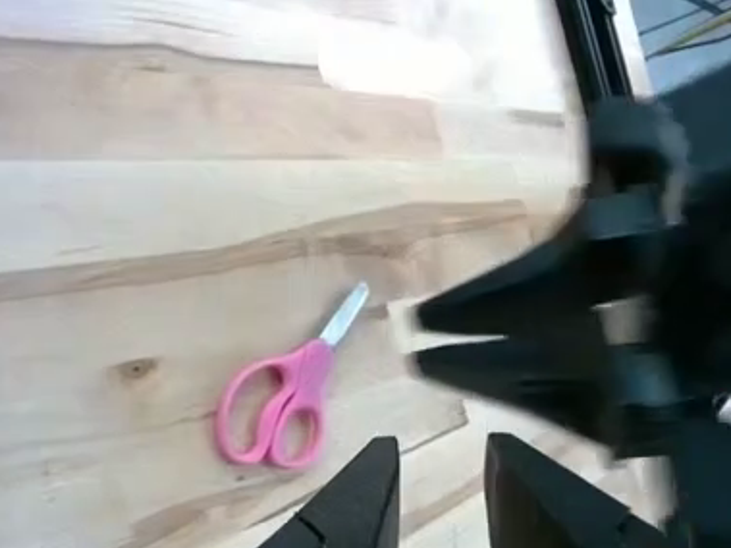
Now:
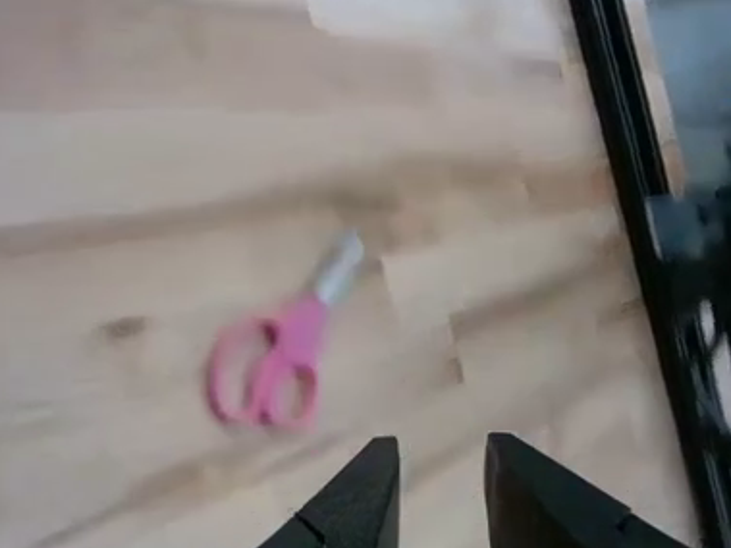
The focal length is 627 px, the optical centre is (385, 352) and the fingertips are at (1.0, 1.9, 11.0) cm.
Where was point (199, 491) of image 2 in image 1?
[206, 531]
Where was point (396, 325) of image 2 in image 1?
[400, 370]
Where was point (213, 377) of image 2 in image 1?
[221, 420]
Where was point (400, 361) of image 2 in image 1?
[403, 406]
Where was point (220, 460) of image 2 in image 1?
[226, 501]
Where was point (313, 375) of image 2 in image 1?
[318, 416]
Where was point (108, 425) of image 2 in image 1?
[118, 465]
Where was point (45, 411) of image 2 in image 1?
[56, 451]
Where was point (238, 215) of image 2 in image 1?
[247, 262]
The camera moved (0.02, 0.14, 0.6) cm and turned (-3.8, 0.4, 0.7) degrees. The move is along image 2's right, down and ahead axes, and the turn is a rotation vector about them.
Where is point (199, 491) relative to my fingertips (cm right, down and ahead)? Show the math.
In image 1: (206, 531)
Lens distortion: small
Without the rotation = (206, 531) rotated by (3.8, -0.4, -0.7) degrees = (206, 489)
Parallax in x = 206 − 199 = 7 px, too small to triangulate
Depth by eye ≈ 27.0 cm
Right of the camera = (x − centre x) × depth ÷ focal length = (199 − 385) × 27.0 ÷ 627 = -8.0 cm
Down from the camera = (y − centre y) × depth ÷ focal length = (491 − 352) × 27.0 ÷ 627 = 6.0 cm
From the fingertips = (right, down, depth) − fingertips = (-8.0, 6.0, 27.0) − (1.0, 1.9, 11.0) = (-9.0, 4.1, 16.0) cm
Between the fingers? no
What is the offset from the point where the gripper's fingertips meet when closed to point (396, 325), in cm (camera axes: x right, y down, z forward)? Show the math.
In image 1: (400, 370)
Lens distortion: small
Without the rotation = (400, 370) rotated by (3.8, -0.4, -0.7) degrees = (396, 328)
Parallax in y = 328 − 325 = 3 px, too small to triangulate
Depth by eye ≈ 36.6 cm
Right of the camera = (x − centre x) × depth ÷ focal length = (396 − 385) × 36.6 ÷ 627 = 0.6 cm
Down from the camera = (y − centre y) × depth ÷ focal length = (325 − 352) × 36.6 ÷ 627 = -1.6 cm
From the fingertips = (right, down, depth) − fingertips = (0.6, -1.6, 36.6) − (1.0, 1.9, 11.0) = (-0.4, -3.5, 25.6) cm
Between the fingers? no
